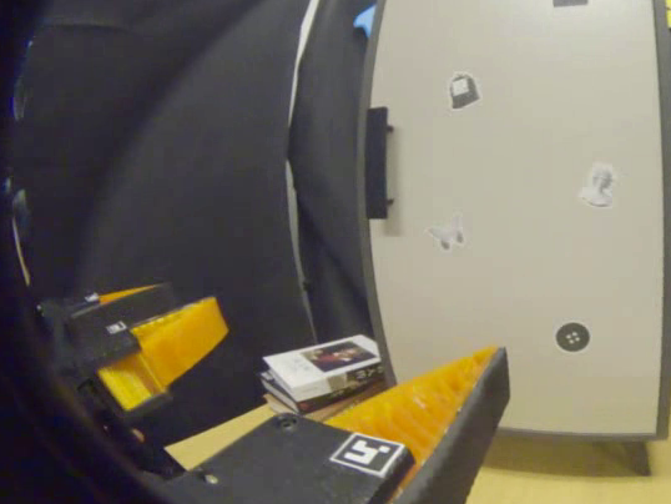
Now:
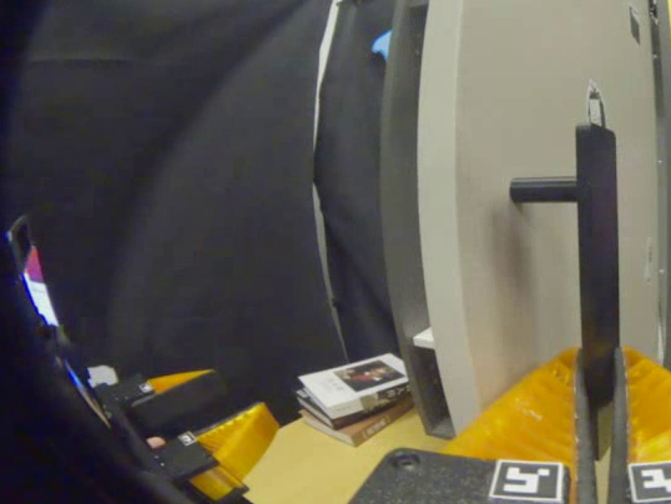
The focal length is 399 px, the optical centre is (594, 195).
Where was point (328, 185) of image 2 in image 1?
[302, 162]
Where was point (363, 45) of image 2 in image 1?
[345, 21]
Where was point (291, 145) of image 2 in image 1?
[267, 117]
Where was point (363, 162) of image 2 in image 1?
[339, 136]
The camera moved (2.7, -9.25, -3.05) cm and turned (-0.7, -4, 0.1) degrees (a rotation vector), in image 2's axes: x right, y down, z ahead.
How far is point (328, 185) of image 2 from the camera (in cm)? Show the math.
Match in image 1: (302, 162)
Lens distortion: too large to triangulate
Depth ≈ 104.9 cm
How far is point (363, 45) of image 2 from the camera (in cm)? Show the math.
Match in image 1: (345, 21)
Lens distortion: too large to triangulate
Depth ≈ 107.0 cm
